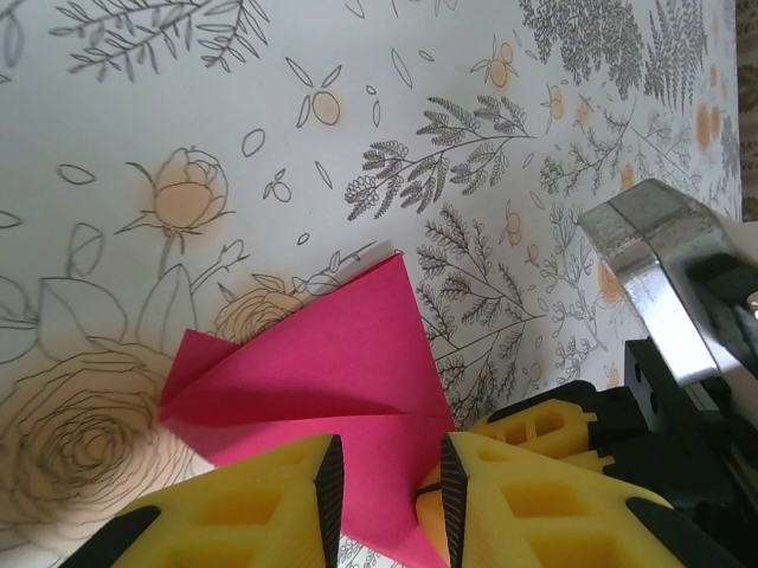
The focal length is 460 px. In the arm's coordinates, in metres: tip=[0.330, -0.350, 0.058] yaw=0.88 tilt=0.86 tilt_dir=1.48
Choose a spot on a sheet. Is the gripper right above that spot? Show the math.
Sheet: at (214, 159)
Where the gripper would land: (288, 414)
Error right in the image ≈ -0.019 m
Error up in the image ≈ 0.064 m
Image right, in the arm's axes = (cos(yaw), sin(yaw)) = (cos(0.88), sin(0.88)) = (0.637, 0.771)
Image up, in the arm's axes = (-sin(yaw), cos(yaw)) = (-0.771, 0.637)
Move = error right × image right + error up × image up = -0.019 × (0.637, 0.771) + 0.064 × (-0.771, 0.637) = (-0.061, 0.026) m
Target = tip + move = (0.330, -0.350) + (-0.061, 0.026) = (0.269, -0.324) m
Length of the move = √((-0.061)² + 0.026²) = 0.066 m
Lined up (within 0.02 m)? 0.066 ≥ 0.02, so no
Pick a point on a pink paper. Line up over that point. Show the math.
Pink paper: at (346, 367)
Where the gripper would land: (288, 414)
Error right in the image ≈ 0.019 m
Error up in the image ≈ 0.010 m
Image right, in the arm's axes = (cos(yaw), sin(yaw)) = (cos(0.88), sin(0.88)) = (0.637, 0.771)
Image up, in the arm's axes = (-sin(yaw), cos(yaw)) = (-0.771, 0.637)
Move = error right × image right + error up × image up = 0.019 × (0.637, 0.771) + 0.010 × (-0.771, 0.637) = (0.004, 0.021) m
Target = tip + move = (0.330, -0.350) + (0.004, 0.021) = (0.334, -0.329) m
Length of the move = √(0.004² + 0.021²) = 0.021 m
Lined up before the move (within 0.02 m)? 0.021 ≥ 0.02, so no
